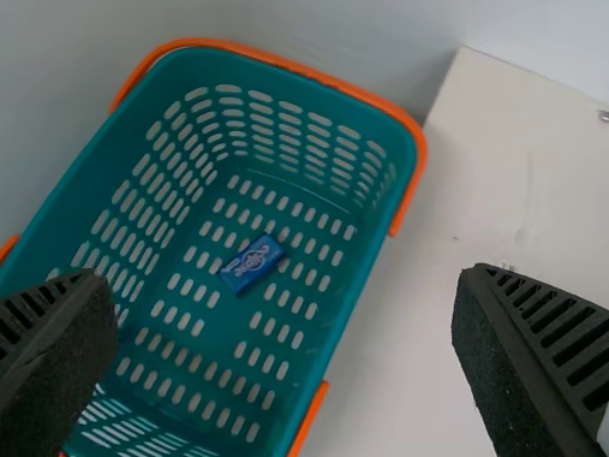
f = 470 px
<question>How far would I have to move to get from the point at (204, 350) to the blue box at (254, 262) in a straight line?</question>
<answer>11.4 centimeters.</answer>
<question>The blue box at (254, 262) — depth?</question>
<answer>54.9 centimeters.</answer>
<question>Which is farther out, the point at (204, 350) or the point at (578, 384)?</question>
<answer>The point at (204, 350).</answer>
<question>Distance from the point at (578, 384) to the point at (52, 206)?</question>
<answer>40.2 centimeters.</answer>
